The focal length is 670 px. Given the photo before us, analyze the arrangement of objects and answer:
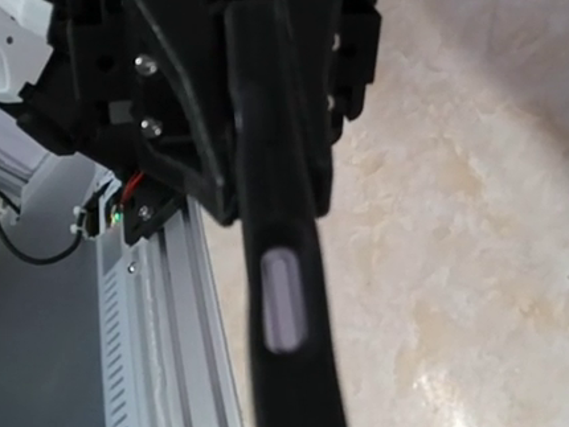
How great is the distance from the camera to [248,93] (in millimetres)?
128

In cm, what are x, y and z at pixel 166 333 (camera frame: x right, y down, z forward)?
(-8.5, 8.5, 47.4)

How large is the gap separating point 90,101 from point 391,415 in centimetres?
20.0

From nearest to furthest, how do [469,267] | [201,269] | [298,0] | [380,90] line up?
[298,0] < [469,267] < [380,90] < [201,269]

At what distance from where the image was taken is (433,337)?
12.43 inches

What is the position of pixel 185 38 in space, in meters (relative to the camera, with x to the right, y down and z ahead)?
(-0.025, -0.044, 0.169)

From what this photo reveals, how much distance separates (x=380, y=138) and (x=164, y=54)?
253mm

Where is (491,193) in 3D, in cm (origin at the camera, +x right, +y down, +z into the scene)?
(10.4, -1.0, 32.9)

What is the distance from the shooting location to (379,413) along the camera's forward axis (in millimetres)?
318

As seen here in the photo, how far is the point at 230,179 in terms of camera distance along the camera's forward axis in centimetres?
15.0

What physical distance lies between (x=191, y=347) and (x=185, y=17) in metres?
0.311

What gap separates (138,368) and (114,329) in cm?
5.9

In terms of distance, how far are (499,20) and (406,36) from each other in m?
0.072

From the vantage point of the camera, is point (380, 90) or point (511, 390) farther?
point (380, 90)

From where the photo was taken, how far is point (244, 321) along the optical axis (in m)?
0.424

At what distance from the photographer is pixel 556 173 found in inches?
12.06

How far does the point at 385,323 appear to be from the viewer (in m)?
0.341

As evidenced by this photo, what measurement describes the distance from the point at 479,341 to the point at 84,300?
396mm

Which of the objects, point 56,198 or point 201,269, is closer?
point 201,269

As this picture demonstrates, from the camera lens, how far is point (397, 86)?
418 mm

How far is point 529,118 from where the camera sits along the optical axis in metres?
0.332

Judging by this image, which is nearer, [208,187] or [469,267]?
[208,187]

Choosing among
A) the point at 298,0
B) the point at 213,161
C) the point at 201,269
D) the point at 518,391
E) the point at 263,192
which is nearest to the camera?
the point at 263,192
